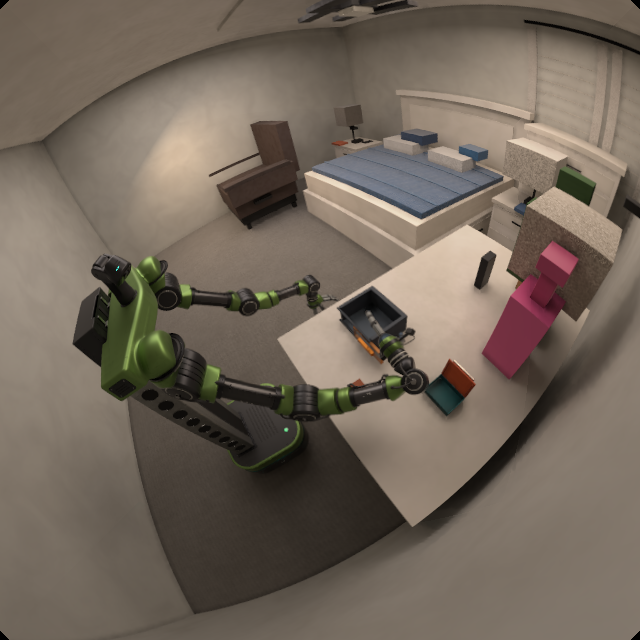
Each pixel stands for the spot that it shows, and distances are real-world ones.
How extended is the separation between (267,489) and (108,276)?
5.006ft

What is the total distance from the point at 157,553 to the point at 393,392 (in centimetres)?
200.0

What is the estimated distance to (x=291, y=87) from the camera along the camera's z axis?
3.09 meters

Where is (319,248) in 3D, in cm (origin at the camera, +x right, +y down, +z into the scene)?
(-0.5, -77.9, 286.1)

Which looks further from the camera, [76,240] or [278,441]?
[76,240]

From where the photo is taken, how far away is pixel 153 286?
829mm

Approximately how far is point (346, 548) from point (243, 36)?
17.788ft

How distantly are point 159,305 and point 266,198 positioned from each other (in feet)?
8.98

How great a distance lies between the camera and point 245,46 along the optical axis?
7.546 feet

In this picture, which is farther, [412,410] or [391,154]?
[391,154]

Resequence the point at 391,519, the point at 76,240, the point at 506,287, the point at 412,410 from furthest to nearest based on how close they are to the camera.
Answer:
the point at 76,240
the point at 391,519
the point at 506,287
the point at 412,410

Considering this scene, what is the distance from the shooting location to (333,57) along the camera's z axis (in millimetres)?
2945

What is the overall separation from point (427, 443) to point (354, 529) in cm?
93.1

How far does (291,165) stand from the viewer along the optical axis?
118.47 inches

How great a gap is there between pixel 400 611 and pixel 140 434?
236.9 centimetres

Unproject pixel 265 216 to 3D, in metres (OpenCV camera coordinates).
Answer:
(-0.783, -1.487, 3.616)

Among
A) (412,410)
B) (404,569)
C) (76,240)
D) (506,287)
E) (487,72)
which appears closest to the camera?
(404,569)

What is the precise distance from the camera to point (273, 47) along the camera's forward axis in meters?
2.48

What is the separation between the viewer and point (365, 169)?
2.59m

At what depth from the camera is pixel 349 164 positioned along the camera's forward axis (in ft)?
9.07

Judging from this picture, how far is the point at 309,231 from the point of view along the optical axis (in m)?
3.12

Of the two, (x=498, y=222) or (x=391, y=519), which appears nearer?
(x=391, y=519)

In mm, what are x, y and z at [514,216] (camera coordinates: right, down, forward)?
(1733, -922, 1833)
